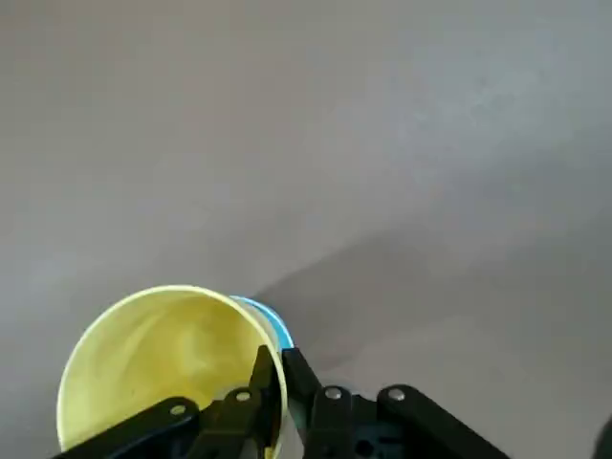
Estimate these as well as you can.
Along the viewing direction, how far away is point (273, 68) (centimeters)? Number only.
28.1
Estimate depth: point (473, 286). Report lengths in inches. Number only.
10.8
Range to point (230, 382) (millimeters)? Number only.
183
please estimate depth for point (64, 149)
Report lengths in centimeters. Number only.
29.5
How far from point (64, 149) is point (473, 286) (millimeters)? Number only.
336
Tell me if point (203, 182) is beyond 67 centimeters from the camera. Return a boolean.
False
